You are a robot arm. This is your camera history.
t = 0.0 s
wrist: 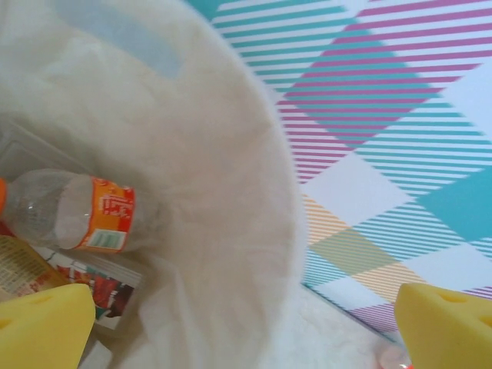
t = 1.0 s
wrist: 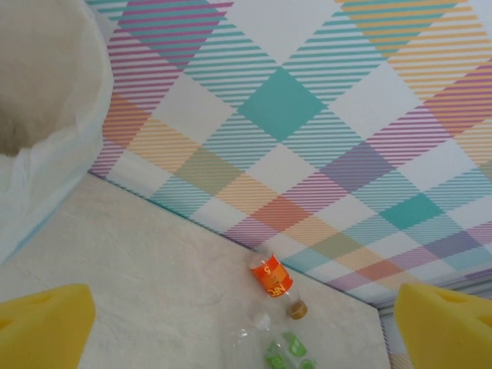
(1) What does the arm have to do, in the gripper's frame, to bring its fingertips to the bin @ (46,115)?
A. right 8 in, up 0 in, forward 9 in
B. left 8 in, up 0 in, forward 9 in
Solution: B
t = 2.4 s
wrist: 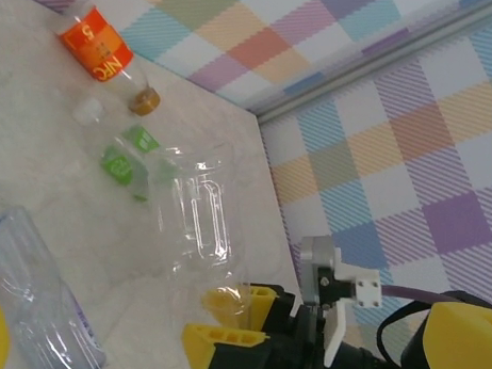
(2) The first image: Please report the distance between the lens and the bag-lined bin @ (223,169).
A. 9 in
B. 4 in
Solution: A
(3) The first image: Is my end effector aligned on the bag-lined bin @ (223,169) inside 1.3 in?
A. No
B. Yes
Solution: B
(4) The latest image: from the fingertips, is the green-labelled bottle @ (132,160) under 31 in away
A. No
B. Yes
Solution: B
